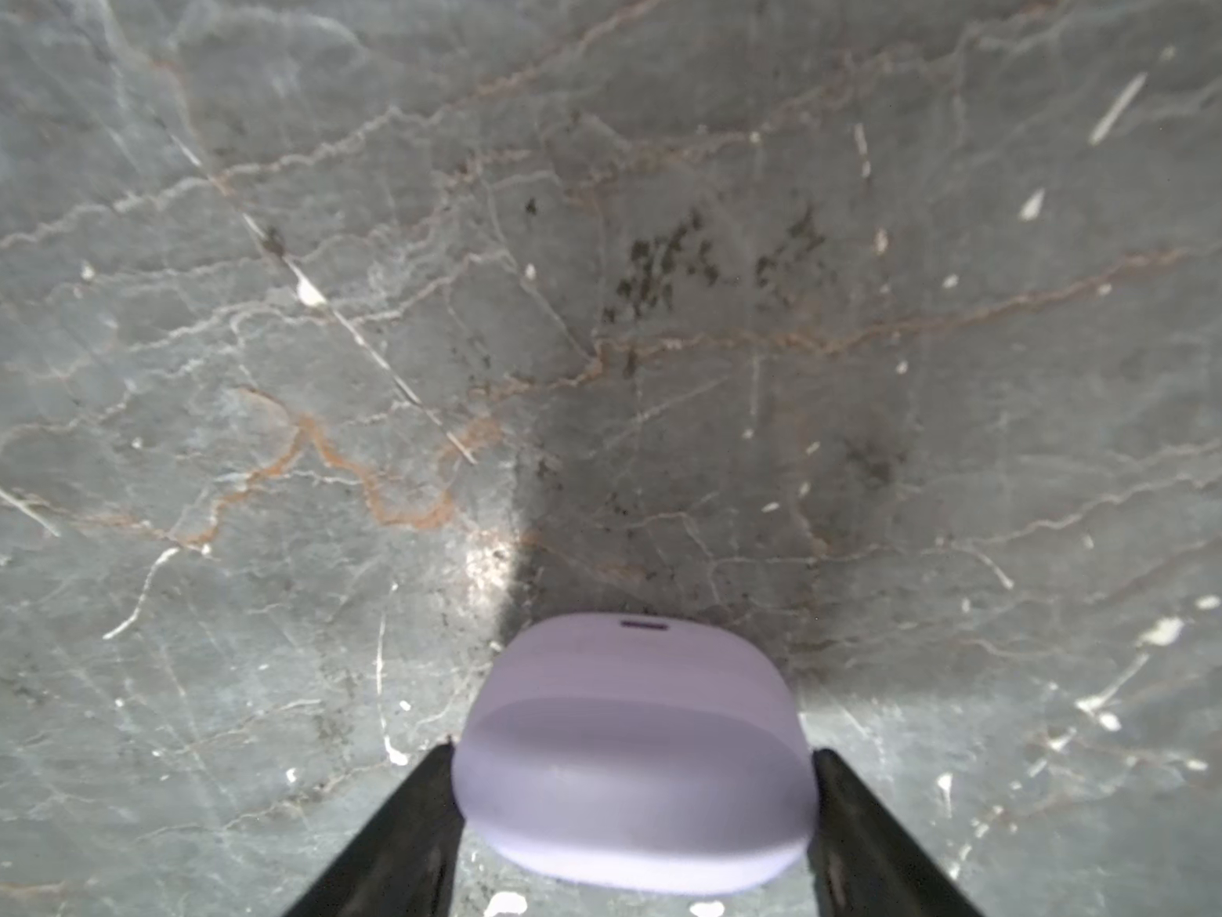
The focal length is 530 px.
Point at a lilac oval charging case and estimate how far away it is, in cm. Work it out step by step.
Position in the image: (634, 772)
Opposite edges: (462, 735), (812, 769)
Apparent span = √((812 - 462)² + (769 - 735)²) = 352 px
Real span ≈ 5.5 cm
Depth = focal length · real span / apparent span = 530 · 5.5 / 352 = 8.3 cm
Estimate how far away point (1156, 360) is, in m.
0.079
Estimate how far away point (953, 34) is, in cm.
6.7
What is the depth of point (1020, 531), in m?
0.090
